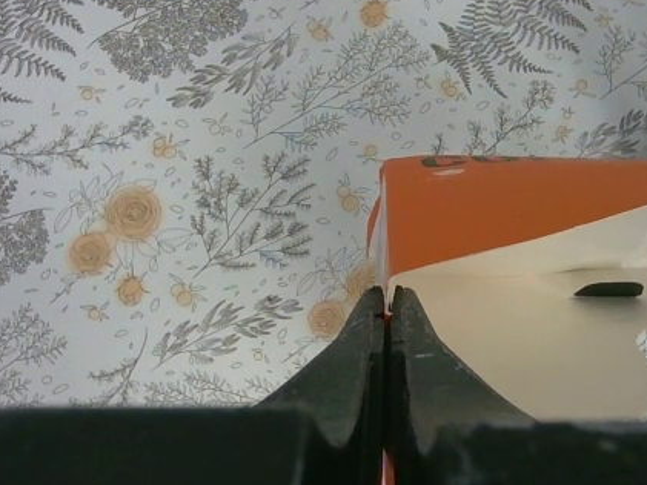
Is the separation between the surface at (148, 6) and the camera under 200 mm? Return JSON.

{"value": false}

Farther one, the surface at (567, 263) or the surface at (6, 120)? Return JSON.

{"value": "surface at (6, 120)"}

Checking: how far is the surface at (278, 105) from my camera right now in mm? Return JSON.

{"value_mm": 455}

